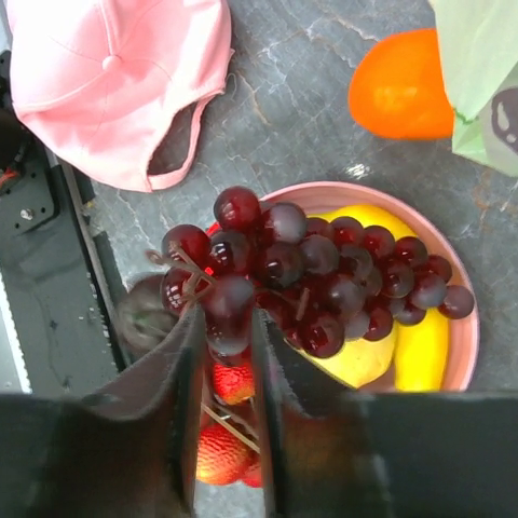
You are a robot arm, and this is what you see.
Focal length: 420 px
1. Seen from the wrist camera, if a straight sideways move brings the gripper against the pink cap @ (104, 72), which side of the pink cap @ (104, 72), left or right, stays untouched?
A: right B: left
B
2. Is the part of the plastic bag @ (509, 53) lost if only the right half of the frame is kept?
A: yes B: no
B
